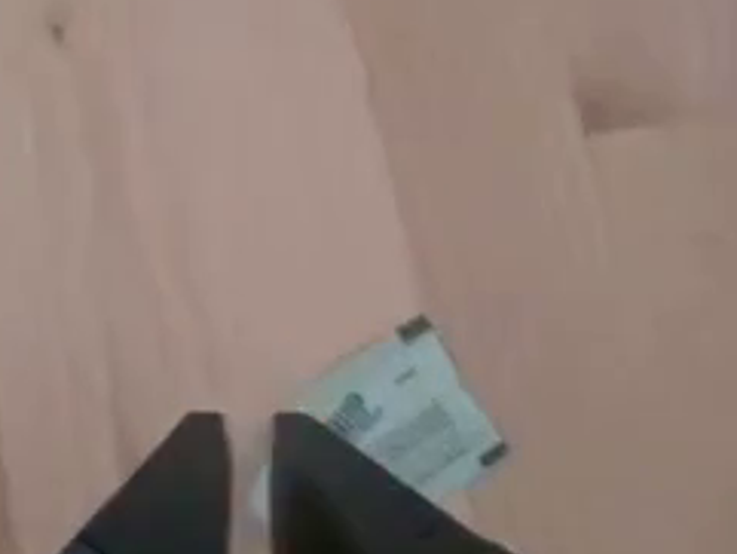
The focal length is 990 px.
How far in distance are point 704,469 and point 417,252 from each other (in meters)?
0.07

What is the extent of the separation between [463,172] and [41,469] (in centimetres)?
10.9

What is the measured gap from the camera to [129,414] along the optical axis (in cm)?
19.5

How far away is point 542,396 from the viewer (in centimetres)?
22.0

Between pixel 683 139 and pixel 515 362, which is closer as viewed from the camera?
pixel 515 362

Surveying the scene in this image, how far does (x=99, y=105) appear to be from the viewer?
0.20m

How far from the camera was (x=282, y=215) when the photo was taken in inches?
8.33

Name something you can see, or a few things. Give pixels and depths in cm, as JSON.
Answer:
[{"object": "small teal-and-white flat packet", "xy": [402, 420], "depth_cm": 21.0}]

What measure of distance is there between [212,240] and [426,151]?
51 millimetres

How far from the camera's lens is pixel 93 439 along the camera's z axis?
0.629ft

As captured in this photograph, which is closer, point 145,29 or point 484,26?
point 145,29

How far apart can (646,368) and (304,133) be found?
3.46 inches

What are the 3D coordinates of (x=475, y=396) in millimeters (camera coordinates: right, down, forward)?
(21, 25, 215)

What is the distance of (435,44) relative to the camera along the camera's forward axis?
0.750 feet

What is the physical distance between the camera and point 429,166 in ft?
0.73

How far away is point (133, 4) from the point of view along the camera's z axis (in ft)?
0.69

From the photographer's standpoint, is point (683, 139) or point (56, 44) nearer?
point (56, 44)

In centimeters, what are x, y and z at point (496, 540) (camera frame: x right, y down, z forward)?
(2.5, 5.4, 21.1)
